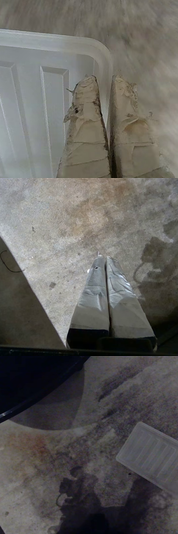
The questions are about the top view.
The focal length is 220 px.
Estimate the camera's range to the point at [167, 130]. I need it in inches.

~13.8 inches

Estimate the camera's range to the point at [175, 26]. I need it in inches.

~11.0 inches

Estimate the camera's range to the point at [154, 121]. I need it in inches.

~13.5 inches

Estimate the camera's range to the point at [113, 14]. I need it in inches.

~10.8 inches

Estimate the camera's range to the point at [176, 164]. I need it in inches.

~15.1 inches

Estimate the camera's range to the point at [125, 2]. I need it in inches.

~10.5 inches

